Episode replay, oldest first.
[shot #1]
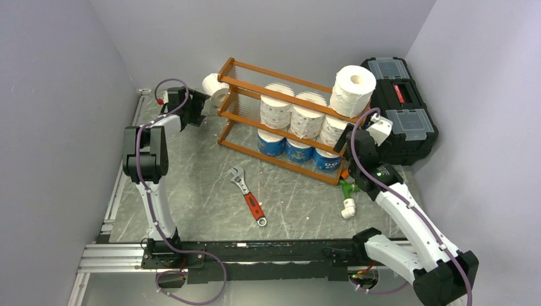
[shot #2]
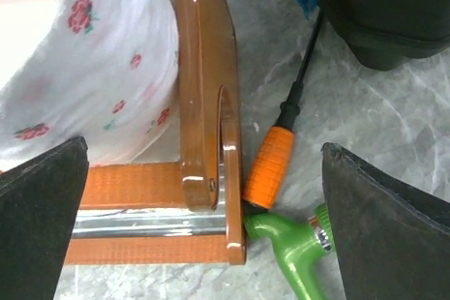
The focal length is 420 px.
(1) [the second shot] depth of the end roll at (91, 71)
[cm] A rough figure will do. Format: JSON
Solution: {"result_cm": 12}
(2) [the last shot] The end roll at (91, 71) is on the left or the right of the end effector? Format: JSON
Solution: {"result": "left"}
